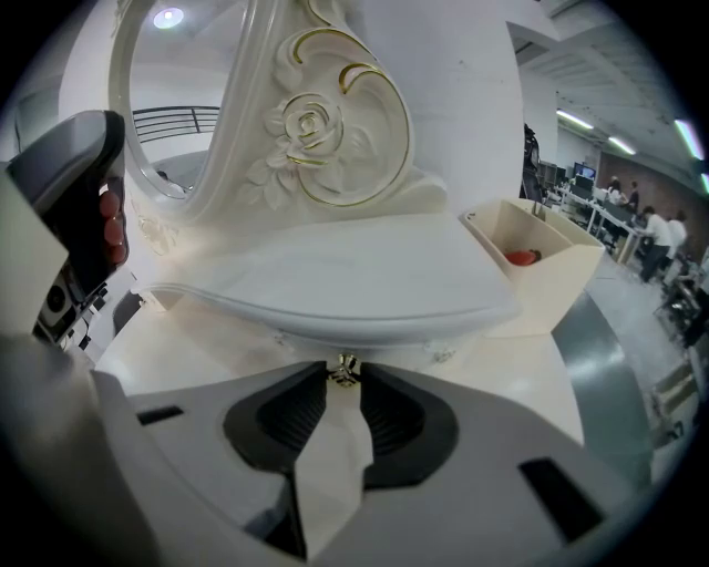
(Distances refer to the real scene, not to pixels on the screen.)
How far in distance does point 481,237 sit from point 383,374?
144 millimetres

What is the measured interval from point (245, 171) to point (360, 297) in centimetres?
20.8

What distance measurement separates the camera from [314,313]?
8.1cm

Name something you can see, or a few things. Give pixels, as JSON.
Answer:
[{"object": "box", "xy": [544, 266]}, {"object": "small gold knob", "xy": [345, 373]}, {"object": "raised curved shelf", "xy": [331, 277]}]

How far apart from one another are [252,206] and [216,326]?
0.611ft

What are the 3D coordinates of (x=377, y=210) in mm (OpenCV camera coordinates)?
(26, -74, 163)

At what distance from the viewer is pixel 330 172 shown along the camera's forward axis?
0.14 m

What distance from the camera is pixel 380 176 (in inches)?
5.55

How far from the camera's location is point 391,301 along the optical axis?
7.8 cm

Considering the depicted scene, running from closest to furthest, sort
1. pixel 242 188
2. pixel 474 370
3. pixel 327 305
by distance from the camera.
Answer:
pixel 327 305 → pixel 474 370 → pixel 242 188

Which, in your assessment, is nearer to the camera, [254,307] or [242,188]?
[254,307]

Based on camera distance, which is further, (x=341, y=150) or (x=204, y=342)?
(x=204, y=342)

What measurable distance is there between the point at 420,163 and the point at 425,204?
0.05 m

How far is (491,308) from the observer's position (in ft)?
0.20

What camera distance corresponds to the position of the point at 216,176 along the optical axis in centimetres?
15.9

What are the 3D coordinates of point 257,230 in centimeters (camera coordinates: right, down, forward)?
(-13.3, -7.3, 21.3)

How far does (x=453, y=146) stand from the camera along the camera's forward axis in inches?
5.17

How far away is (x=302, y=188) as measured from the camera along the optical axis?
16.2 cm
